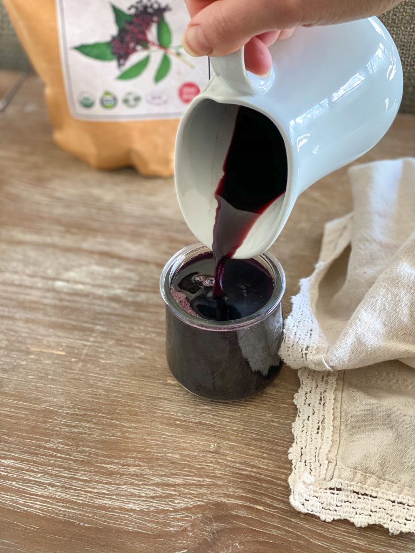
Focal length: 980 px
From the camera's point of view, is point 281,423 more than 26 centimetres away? Yes
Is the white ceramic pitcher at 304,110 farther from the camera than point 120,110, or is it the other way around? Seen from the camera, of the white ceramic pitcher at 304,110 and point 120,110 the further one is point 120,110.
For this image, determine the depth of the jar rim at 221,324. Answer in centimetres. In camera coordinates, the jar rim at 221,324 has a depth of 55.9 centimetres.
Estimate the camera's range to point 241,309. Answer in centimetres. The estimated depth of point 241,309 from the camera is 58.0 centimetres.
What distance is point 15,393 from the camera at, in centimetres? Along the camera's viewing axis, point 15,393 is 60.6 centimetres out.
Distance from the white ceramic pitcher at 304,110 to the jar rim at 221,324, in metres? The direct distance between the jar rim at 221,324 and the white ceramic pitcher at 304,110 works out to 0.133 metres.
